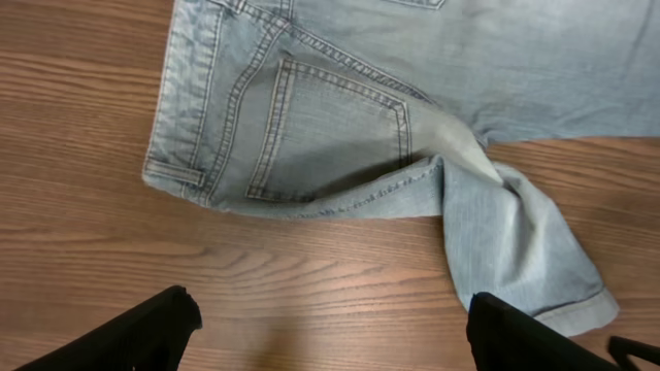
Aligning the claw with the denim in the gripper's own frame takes 9 millimeters to the right and 7 millimeters up.
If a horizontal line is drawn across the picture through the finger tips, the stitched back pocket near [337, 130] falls above it.
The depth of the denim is 305 millimeters.
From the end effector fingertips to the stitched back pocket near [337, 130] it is 232 millimeters.
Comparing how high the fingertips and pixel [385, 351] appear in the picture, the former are higher.
